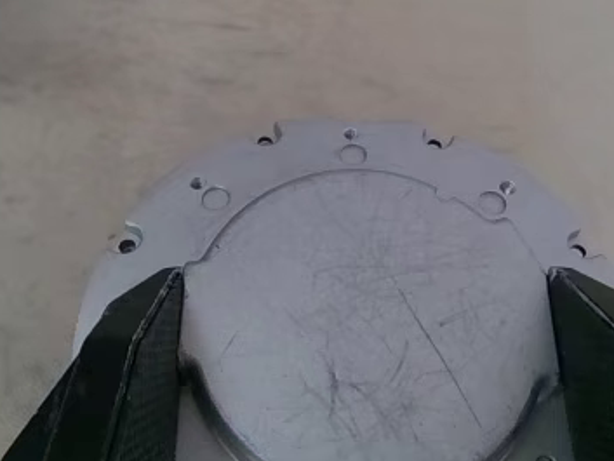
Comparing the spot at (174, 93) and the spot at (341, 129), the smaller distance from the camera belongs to the spot at (341, 129).
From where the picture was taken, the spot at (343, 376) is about 9.6 centimetres away.
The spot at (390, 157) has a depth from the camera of 11.8 centimetres.
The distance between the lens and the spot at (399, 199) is 11.2 centimetres.
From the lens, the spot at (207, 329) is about 10.0 centimetres away.
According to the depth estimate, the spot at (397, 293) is 10.3 centimetres from the camera.
